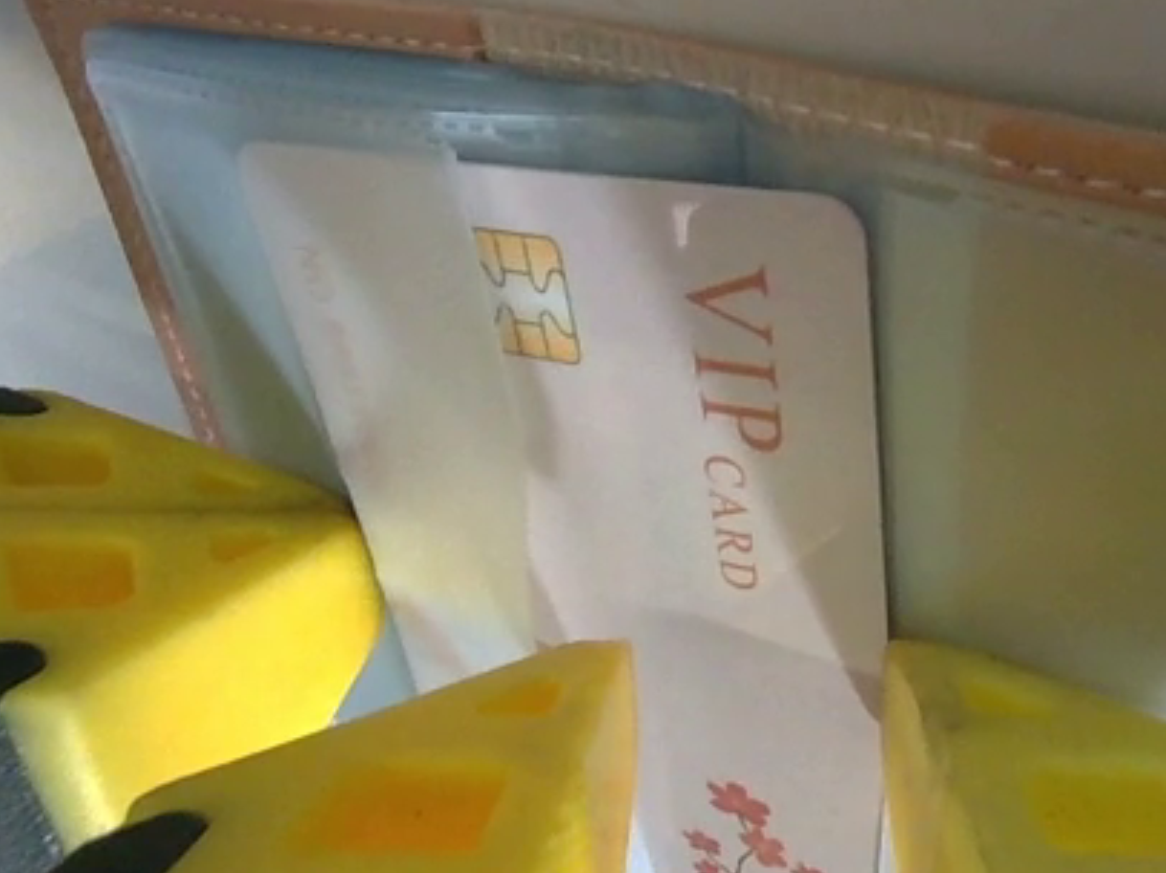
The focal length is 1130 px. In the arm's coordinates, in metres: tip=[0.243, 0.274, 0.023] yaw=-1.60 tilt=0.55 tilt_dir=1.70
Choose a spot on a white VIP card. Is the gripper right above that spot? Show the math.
White VIP card: at (748, 412)
Going straight down, the gripper lands at: (777, 676)
Gap right in the image: about -0.003 m
Gap up in the image: about 0.027 m
Image right, in the arm's axes = (cos(yaw), sin(yaw)) = (cos(-1.60), sin(-1.60)) = (-0.029, -1.000)
Image up, in the arm's axes = (-sin(yaw), cos(yaw)) = (1.000, -0.029)
Move = gap right * image right + gap up * image up = -0.003 * (-0.029, -1.000) + 0.027 * (1.000, -0.029) = (0.027, 0.002) m
Target = tip + move = (0.243, 0.274) + (0.027, 0.002) = (0.270, 0.276) m
Distance to move = sqrt(0.027^2 + 0.002^2) = 0.027 m
Lined up (within 0.02 m)? 0.027 >= 0.02, so no
